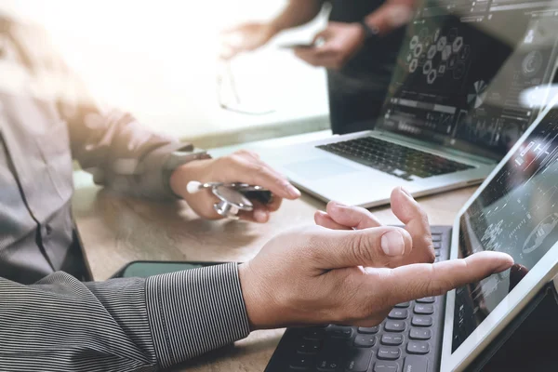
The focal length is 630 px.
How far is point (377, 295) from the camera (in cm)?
43.0
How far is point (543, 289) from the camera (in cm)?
37.1
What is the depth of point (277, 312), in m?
0.46
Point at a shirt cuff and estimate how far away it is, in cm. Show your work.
Pixel: (195, 312)
Edges: (152, 337), (240, 286)
Apparent span = √((240 − 152)² + (337 − 286)²) = 102 px
True span ≈ 7.6 cm
Distance from the camera = focal length × true span / apparent span = 630 × 7.6 / 102 = 46.9 cm
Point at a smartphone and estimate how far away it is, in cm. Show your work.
Pixel: (157, 268)
Edges: (112, 276), (225, 262)
Apparent span = √((225 − 112)² + (276 − 262)²) = 114 px
True span ≈ 10.8 cm
Distance from the camera = focal length × true span / apparent span = 630 × 10.8 / 114 = 59.7 cm
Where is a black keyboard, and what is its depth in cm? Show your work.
Pixel: (394, 157)
Edges: (316, 146), (469, 168)
Apparent span = √((469 − 316)² + (168 − 146)²) = 155 px
True span ≈ 20.1 cm
Distance from the camera = focal length × true span / apparent span = 630 × 20.1 / 155 = 81.7 cm
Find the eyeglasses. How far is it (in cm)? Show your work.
Pixel: (233, 93)
Edges: (217, 73), (251, 114)
Apparent span = √((251 − 217)² + (114 − 73)²) = 53 px
True span ≈ 10.7 cm
Distance from the camera = focal length × true span / apparent span = 630 × 10.7 / 53 = 127.2 cm
